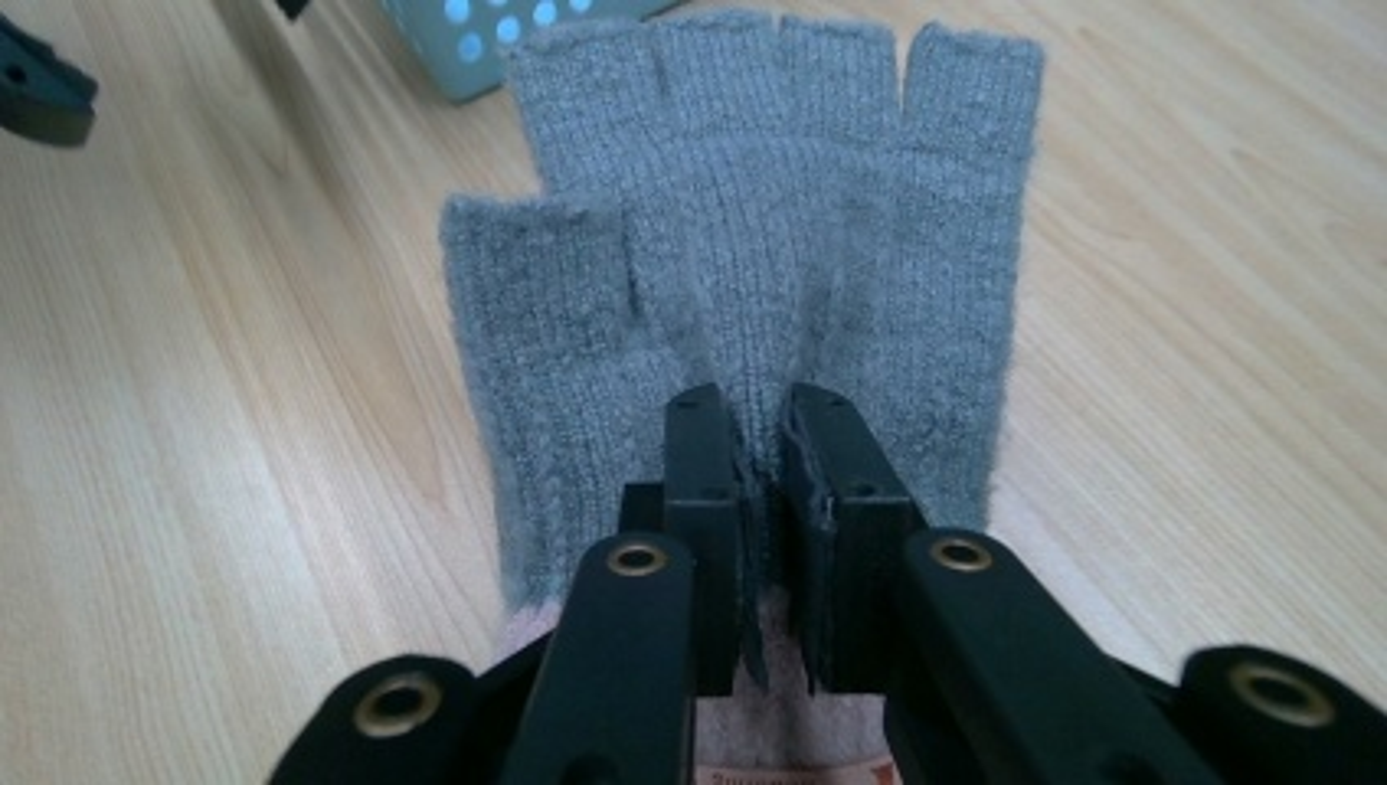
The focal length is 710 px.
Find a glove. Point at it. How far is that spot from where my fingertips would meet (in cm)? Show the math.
Where the fingertips would meet: at (748, 433), depth ≈ 11.2 cm
Glove: at (754, 210), depth ≈ 11.0 cm
Ahead = object depth - fingertip depth = 11.0 - 11.2 = -0.2 cm
Right of the fingertips ≈ 0.1 cm
Down from the fingertips ≈ -3.5 cm
Distance = sqrt(ahead^2 + right^2 + down^2) = sqrt((-0.2)^2 + 0.1^2 + (-3.5)^2) = 3.5 cm
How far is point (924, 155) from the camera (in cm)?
12.6
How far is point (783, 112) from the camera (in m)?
0.12
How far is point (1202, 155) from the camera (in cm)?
25.4
